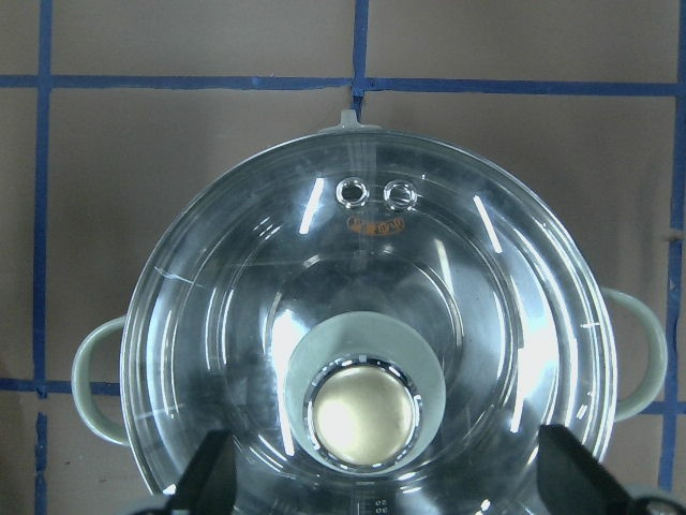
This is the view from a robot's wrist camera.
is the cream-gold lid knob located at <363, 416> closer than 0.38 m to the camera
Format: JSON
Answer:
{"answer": true}
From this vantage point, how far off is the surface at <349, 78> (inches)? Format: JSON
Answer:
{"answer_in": 14.6}
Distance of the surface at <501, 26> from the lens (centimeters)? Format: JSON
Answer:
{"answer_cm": 36.6}
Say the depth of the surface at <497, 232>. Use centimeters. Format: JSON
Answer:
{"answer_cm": 25.2}
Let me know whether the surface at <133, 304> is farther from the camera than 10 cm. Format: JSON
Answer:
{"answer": true}
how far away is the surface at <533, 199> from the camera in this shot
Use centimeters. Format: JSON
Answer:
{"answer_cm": 23.6}
